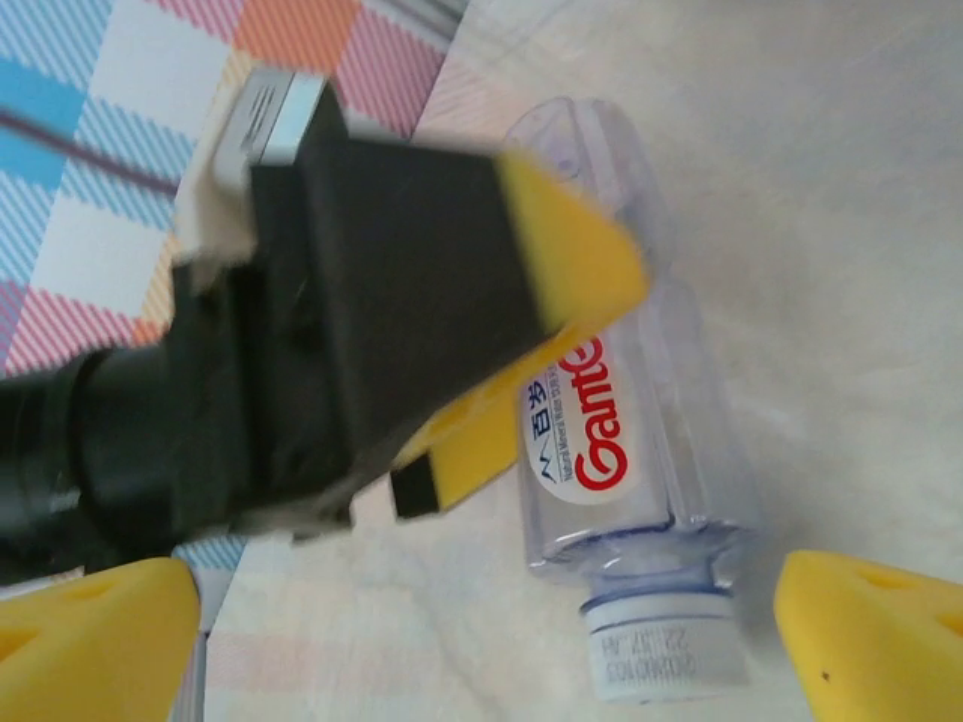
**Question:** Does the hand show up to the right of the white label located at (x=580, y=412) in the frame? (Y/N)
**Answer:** N

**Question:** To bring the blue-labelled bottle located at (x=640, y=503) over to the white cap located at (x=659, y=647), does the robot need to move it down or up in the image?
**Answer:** Down

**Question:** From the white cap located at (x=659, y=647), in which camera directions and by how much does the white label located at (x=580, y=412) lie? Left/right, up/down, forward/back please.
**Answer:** Left: 1.2 cm; up: 4.3 cm; forward: 2.2 cm

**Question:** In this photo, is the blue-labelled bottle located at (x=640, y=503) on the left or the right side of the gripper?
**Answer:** Right

